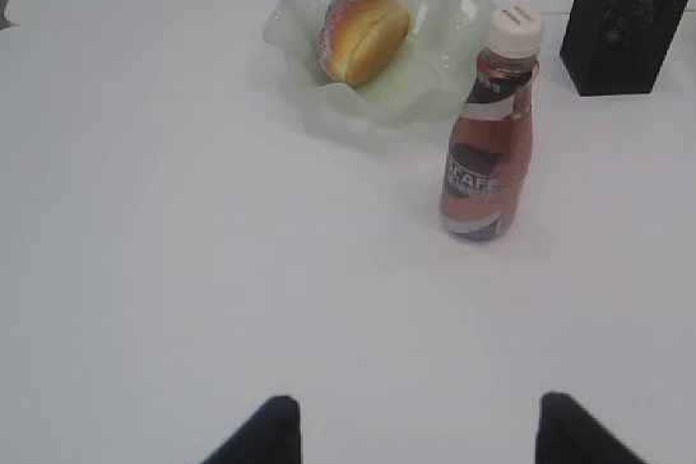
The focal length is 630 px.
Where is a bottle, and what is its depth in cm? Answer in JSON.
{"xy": [491, 139], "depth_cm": 37.9}
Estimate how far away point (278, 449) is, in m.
0.101
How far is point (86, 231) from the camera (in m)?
0.423
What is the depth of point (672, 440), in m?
0.362
